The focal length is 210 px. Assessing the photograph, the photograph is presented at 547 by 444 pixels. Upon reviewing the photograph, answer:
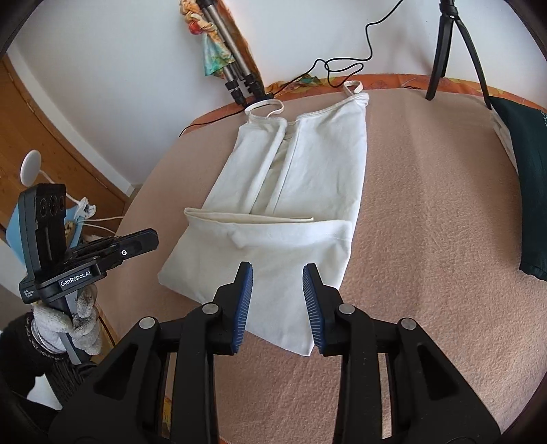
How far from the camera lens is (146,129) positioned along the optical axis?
2.455 ft

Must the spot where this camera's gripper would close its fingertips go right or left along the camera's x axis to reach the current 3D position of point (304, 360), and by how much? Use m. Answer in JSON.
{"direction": "right", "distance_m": 0.023}

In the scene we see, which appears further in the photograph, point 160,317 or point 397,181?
point 160,317

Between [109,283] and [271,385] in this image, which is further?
[109,283]

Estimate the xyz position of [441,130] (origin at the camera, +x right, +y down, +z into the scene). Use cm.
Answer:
(21.8, -11.2, 19.5)

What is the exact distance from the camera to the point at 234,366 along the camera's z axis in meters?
0.154

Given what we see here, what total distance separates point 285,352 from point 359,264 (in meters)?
0.095

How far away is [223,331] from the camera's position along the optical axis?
2.70 inches

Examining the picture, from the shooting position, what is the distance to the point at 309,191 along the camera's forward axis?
0.717 feet

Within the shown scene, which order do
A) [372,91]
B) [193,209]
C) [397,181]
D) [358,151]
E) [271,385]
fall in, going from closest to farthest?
[271,385] < [397,181] < [358,151] < [193,209] < [372,91]

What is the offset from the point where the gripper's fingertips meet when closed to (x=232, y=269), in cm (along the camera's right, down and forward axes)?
(-4.2, 1.7, 7.0)

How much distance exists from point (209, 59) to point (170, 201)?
310mm

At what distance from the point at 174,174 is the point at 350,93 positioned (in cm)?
38.7

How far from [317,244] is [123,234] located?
44.7 centimetres

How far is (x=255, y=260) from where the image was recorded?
19.6 centimetres

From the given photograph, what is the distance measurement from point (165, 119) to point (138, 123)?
0.644 feet

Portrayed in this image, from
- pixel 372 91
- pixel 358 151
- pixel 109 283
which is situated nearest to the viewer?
pixel 358 151

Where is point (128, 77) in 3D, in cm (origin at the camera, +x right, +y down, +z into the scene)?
(-51.8, -49.3, 49.1)

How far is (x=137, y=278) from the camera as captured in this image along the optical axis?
283 mm

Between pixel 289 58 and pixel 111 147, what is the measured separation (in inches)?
49.29

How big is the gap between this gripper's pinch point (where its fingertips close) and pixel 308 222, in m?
0.066

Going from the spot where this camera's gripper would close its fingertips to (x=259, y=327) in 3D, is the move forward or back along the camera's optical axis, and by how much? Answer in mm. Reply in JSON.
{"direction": "forward", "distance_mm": 33}

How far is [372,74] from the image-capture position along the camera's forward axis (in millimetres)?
332

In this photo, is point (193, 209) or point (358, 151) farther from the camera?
point (193, 209)

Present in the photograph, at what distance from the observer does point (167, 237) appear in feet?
0.984

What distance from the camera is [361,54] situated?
0.308 metres

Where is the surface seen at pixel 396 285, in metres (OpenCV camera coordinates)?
(0.096, 0.055, 0.140)
